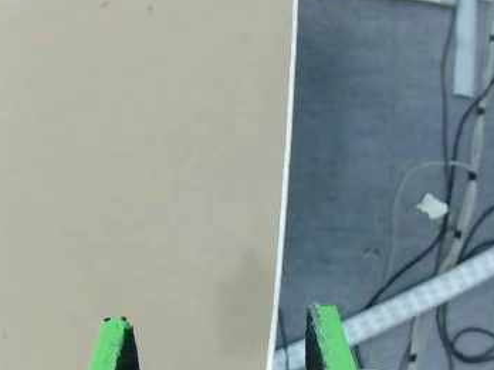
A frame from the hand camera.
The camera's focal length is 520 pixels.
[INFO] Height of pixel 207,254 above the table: 0.000 m
